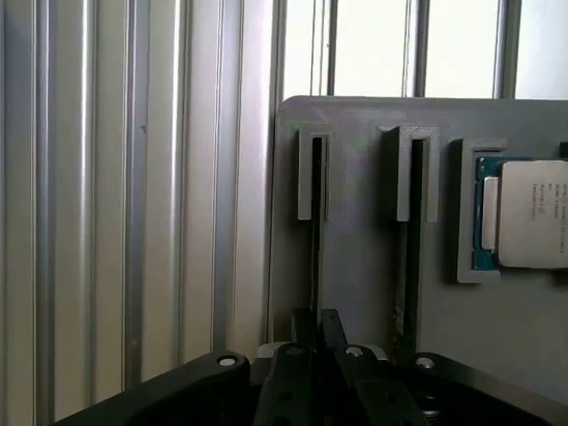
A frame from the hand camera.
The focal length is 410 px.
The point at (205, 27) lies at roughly 6.8 in from the camera.
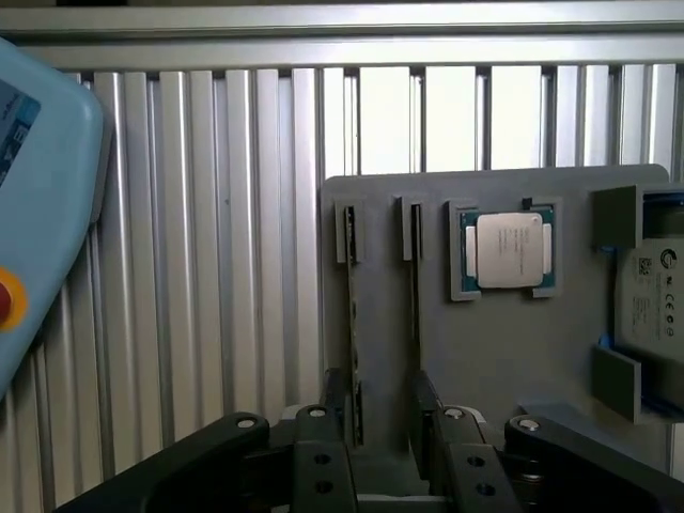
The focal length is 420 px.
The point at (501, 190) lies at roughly 9.8 in from the camera.
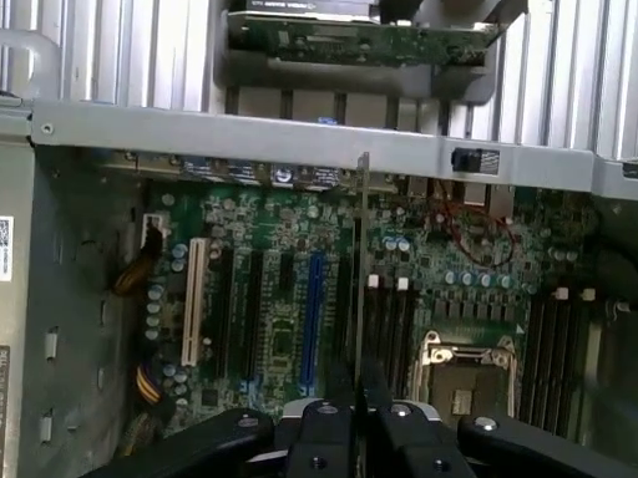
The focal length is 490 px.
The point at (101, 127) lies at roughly 7.3 in from the camera.
